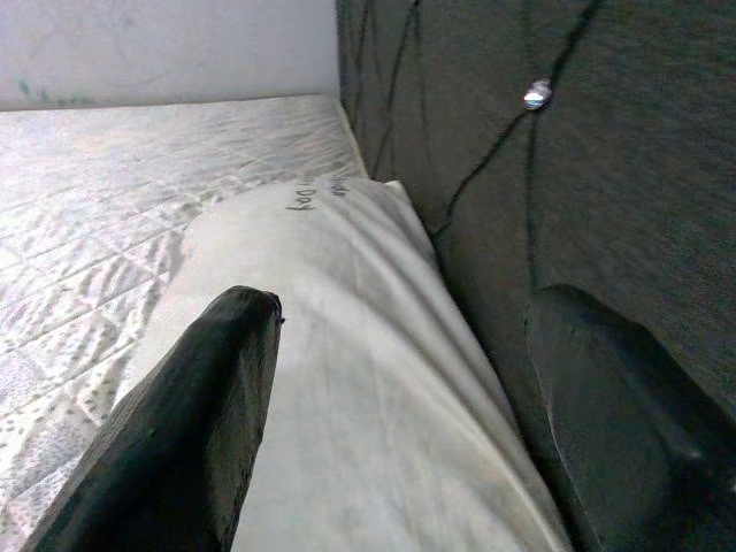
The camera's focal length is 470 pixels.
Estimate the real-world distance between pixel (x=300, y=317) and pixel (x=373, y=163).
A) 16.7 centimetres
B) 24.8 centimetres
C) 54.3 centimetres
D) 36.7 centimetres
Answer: C)
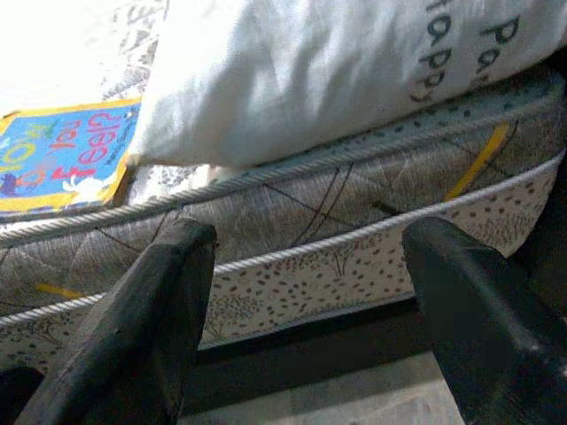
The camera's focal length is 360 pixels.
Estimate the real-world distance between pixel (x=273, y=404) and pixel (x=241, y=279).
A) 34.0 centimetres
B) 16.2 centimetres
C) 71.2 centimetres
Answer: A)
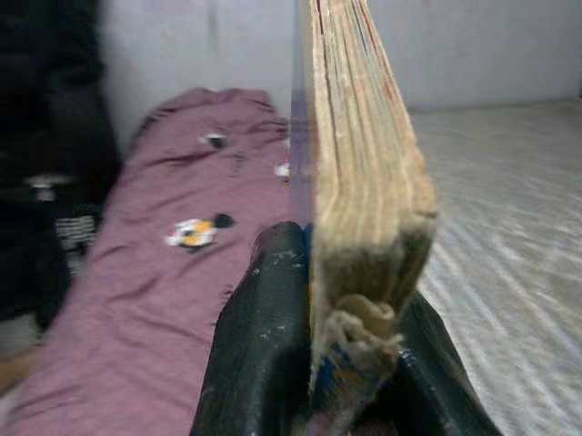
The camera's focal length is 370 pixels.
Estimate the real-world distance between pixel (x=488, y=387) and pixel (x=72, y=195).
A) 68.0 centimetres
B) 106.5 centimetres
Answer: B)
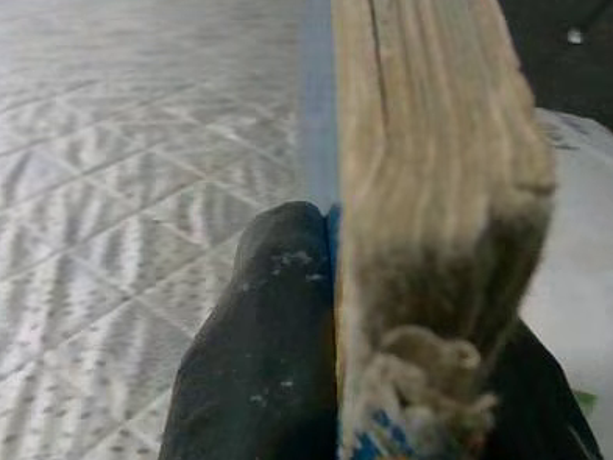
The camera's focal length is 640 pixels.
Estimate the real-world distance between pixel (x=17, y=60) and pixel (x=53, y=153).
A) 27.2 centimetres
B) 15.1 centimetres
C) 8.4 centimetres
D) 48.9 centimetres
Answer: A)
